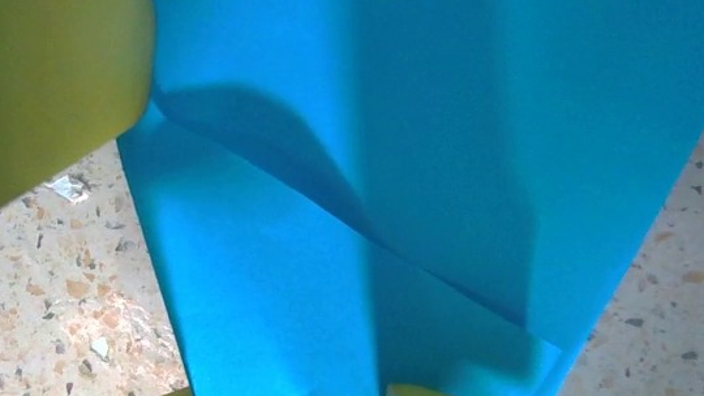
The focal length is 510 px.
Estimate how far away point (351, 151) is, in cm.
9.6
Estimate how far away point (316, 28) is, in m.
0.096
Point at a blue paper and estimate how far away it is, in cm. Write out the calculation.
Position in the image: (404, 156)
Edges: (140, 215), (653, 215)
Apparent size = 653 - 140 = 513 px
Actual size: about 9.3 cm
Distance = focal length * actual size / apparent size = 510 * 9.3 / 513 = 9.2 cm
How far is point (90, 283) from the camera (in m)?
0.109
